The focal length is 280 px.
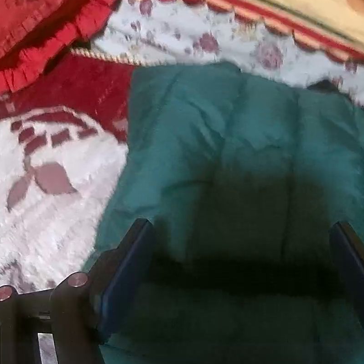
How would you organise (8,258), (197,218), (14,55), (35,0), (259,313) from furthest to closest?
(14,55), (35,0), (8,258), (197,218), (259,313)

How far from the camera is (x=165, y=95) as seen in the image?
192 mm

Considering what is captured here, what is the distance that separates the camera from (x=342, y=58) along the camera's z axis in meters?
0.26

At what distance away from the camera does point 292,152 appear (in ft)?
0.53

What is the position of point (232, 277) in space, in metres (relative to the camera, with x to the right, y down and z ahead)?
(0.024, 0.048, 0.134)

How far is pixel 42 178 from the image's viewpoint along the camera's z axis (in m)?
0.24

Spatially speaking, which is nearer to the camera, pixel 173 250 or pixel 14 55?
pixel 173 250

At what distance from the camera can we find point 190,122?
6.91 inches

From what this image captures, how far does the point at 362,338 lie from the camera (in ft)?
0.35

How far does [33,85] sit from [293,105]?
12.18 inches

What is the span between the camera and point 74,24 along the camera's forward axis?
31.0 centimetres

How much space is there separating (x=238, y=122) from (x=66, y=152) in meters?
0.17

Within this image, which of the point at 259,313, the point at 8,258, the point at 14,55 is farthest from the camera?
the point at 14,55

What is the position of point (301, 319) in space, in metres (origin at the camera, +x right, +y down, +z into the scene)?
(0.055, 0.071, 0.119)

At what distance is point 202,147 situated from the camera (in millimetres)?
166

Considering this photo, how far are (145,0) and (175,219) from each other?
0.29 metres

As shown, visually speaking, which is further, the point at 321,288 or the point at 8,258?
the point at 8,258

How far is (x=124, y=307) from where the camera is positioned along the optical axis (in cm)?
8.6

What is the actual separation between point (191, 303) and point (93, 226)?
0.307 ft

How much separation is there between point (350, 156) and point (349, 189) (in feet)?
0.09

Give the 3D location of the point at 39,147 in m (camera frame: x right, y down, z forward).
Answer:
(-0.150, -0.032, 0.264)

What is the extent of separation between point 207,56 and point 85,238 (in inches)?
9.56
